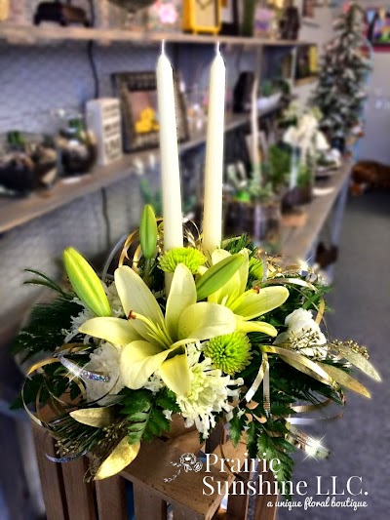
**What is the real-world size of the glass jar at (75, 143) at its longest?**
17.1 cm

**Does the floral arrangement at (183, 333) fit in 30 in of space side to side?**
yep

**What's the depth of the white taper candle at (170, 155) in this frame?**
83.5 cm

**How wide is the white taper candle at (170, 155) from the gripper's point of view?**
1.8 cm

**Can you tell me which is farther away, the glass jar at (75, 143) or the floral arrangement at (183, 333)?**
the glass jar

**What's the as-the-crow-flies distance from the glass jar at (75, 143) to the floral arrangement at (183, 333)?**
118.5 cm

